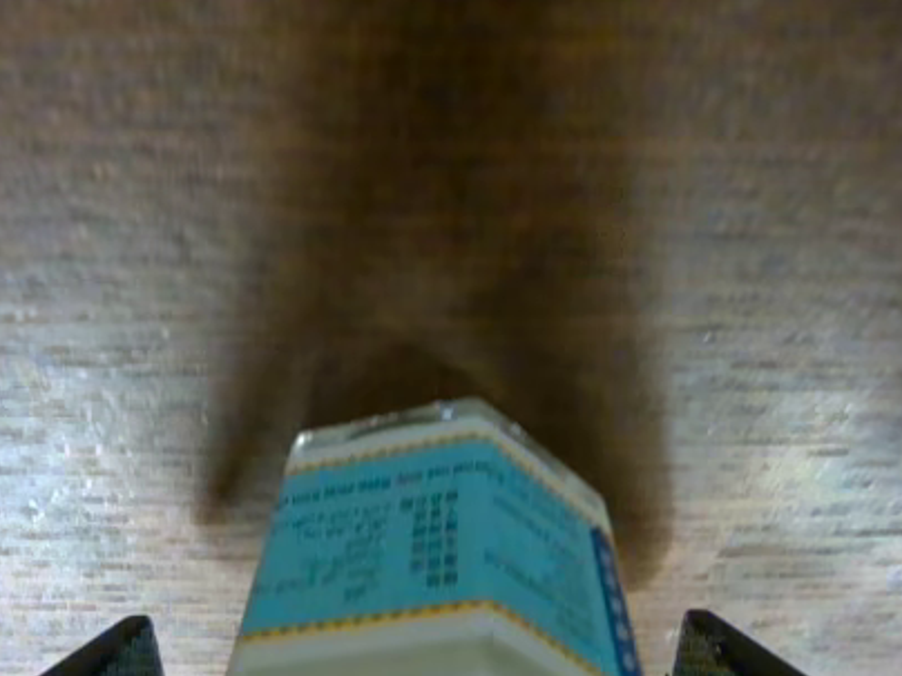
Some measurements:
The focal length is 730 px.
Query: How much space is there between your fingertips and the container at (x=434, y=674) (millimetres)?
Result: The container is 42 mm away.
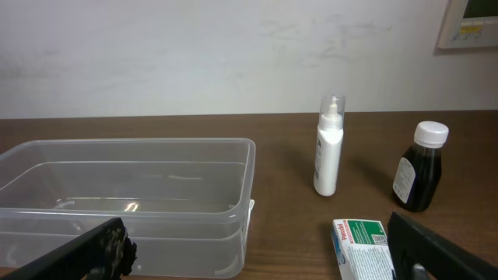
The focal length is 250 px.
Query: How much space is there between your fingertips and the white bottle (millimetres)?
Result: The white bottle is 241 mm away.
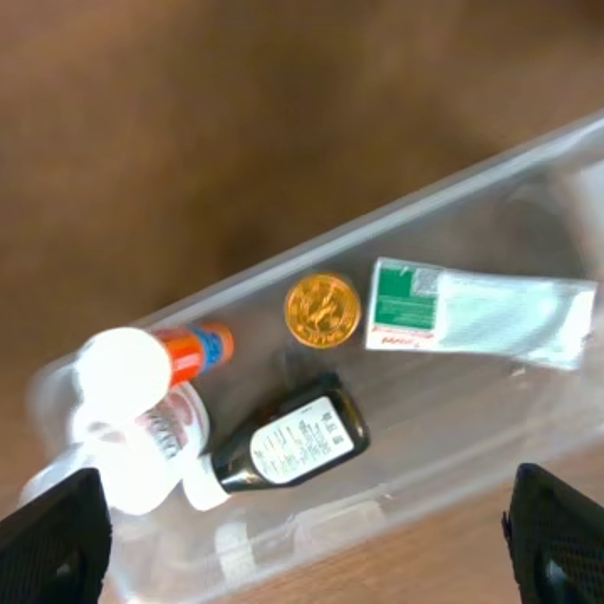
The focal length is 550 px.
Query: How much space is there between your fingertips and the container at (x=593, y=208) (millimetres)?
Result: The container at (x=593, y=208) is 304 mm away.
